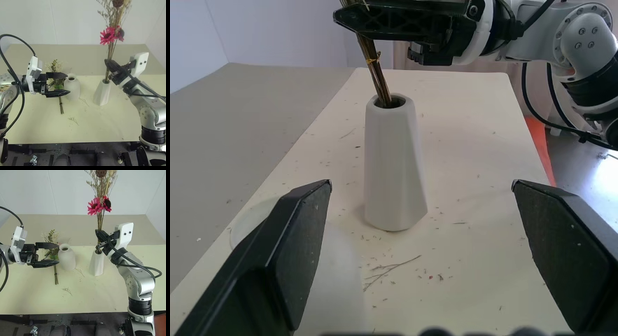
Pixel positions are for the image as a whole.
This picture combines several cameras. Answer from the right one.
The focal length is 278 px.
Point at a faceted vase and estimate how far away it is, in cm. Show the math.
Location: (394, 168)
Endpoints: (364, 164), (419, 161)
Size in pixels = √((419 - 364)² + (164 - 161)²) = 55 px
Actual size ≈ 5.4 cm
Depth = focal length · actual size / size in pixels = 278 · 5.4 / 55 = 27.3 cm
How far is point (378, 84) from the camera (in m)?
0.23
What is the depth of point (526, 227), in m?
0.10
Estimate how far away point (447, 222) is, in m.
0.32
